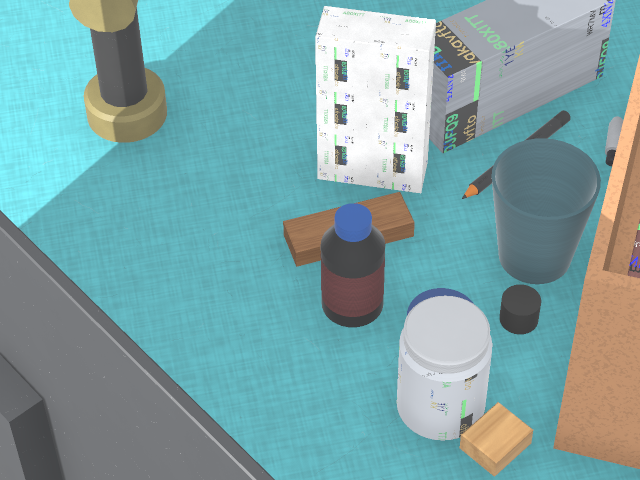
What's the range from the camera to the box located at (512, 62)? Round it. Around 5ft.
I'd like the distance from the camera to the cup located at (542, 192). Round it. Somewhere near 5ft.
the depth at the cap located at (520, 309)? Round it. It's about 4ft away.
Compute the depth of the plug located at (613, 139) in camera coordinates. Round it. Somewhere near 5ft.
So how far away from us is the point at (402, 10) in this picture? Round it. I'd say 5ft.
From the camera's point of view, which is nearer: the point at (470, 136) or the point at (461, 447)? The point at (461, 447), by the look of it.
